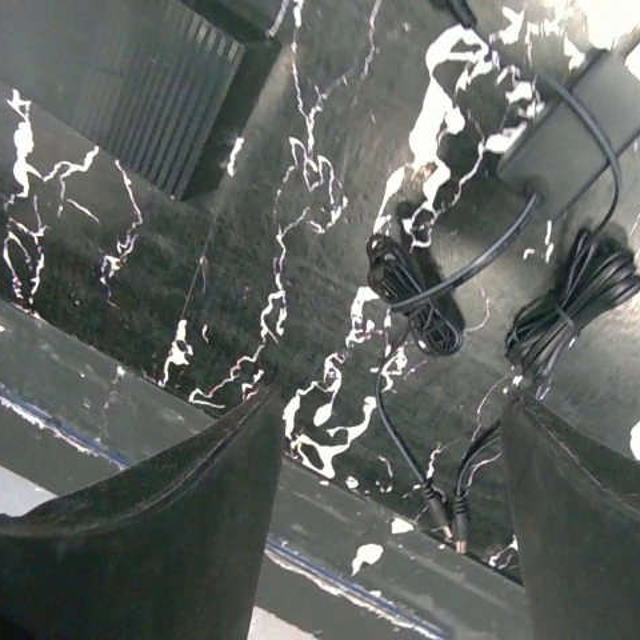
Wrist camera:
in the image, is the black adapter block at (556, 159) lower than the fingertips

no

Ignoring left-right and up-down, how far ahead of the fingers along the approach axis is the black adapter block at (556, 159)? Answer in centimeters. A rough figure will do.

~7 cm

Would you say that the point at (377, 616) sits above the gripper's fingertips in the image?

no

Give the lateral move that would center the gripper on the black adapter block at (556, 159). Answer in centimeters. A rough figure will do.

6 cm right

